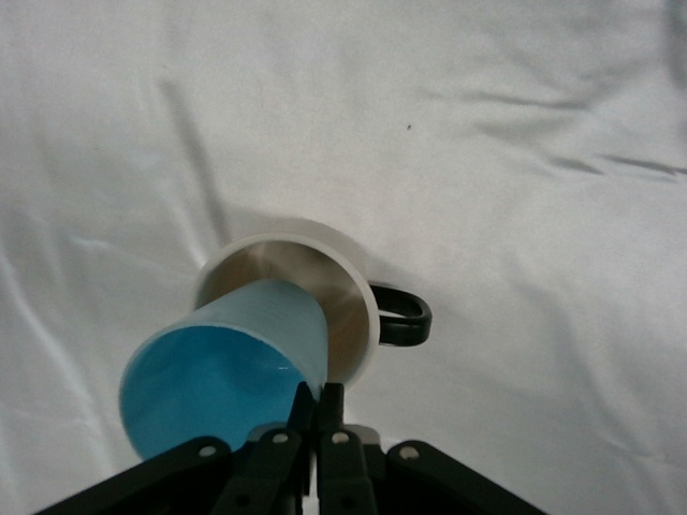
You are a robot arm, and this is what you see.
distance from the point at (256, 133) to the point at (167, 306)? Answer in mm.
134
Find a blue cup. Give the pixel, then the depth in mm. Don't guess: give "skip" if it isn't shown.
(220, 374), 210 mm
